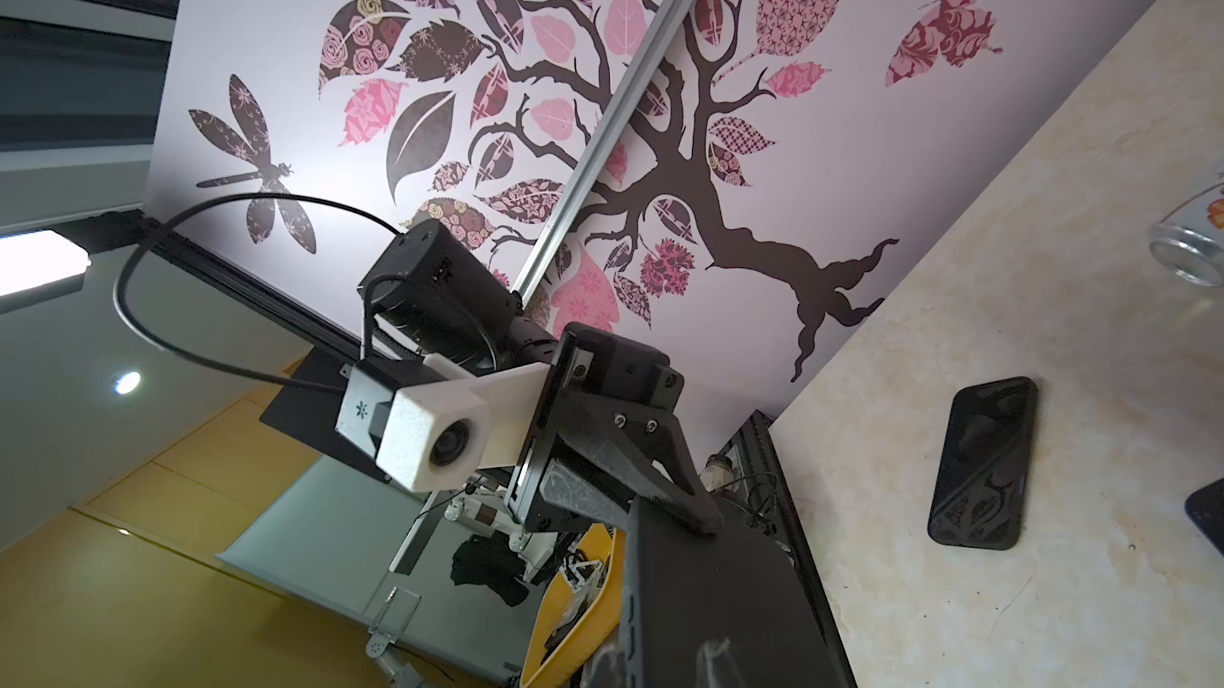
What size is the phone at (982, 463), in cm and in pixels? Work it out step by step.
Physical span ≈ 15.2 cm
Endpoints: (971, 547), (993, 382)
Apparent span = √((993 - 971)² + (547 - 382)²) = 166 px
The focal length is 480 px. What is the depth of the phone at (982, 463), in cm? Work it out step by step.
Distance from the camera = focal length · physical span / apparent span = 480 · 15.2 / 166 = 44.0 cm
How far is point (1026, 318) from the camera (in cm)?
47.1
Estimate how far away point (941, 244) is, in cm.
64.3
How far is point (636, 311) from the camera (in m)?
0.773
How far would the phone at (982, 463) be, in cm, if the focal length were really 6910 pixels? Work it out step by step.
Distance from the camera = focal length · physical span / apparent span = 6910 · 15.2 / 166 = 632.7 cm
